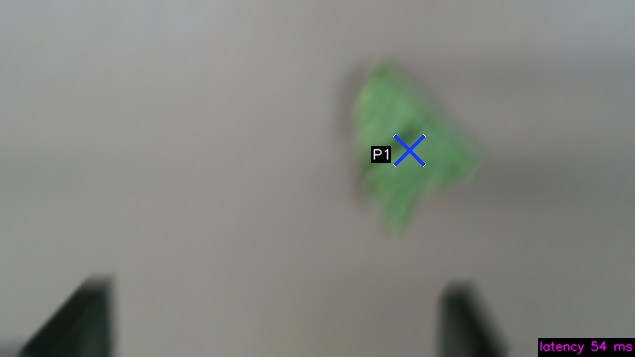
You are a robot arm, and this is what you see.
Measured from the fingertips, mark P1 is 30.4 cm away.
